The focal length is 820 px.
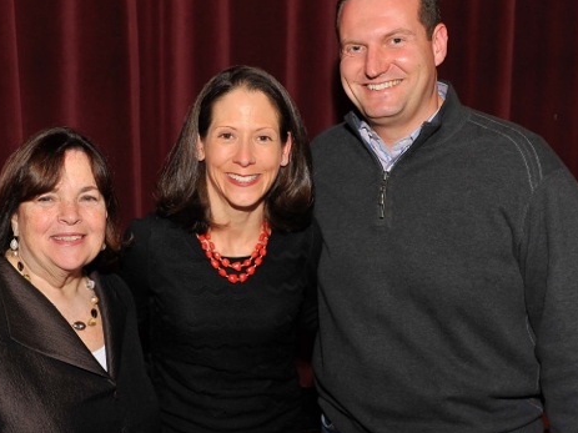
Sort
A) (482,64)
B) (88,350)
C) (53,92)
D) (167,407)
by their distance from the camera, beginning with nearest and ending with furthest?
1. (88,350)
2. (167,407)
3. (53,92)
4. (482,64)

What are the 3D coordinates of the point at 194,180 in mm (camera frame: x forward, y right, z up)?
(1862, -215, 82)

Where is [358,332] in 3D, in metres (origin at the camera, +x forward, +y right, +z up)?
(1.76, 0.15, -0.25)

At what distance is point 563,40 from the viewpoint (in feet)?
10.8

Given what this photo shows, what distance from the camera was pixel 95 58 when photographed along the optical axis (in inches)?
101

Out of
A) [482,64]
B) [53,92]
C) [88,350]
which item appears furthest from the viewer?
[482,64]

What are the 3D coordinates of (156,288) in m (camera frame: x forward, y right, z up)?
(1.79, -0.29, -0.16)

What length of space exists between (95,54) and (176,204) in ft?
3.04

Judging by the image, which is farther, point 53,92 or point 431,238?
point 53,92

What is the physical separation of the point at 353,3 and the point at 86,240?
2.59 feet

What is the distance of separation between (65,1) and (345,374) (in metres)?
1.44

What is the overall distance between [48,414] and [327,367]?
2.23ft

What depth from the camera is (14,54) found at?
244 cm

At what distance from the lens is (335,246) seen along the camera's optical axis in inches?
72.4

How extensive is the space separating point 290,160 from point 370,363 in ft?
1.65

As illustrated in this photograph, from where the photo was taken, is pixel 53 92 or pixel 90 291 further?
pixel 53 92

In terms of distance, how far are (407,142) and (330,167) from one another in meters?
0.22

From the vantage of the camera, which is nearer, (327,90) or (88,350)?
(88,350)

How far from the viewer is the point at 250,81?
1827 mm

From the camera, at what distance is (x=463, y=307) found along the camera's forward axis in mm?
1669

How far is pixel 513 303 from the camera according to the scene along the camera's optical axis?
1.68 meters

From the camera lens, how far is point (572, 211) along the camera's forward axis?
1610mm

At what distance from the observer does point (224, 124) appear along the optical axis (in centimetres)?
181
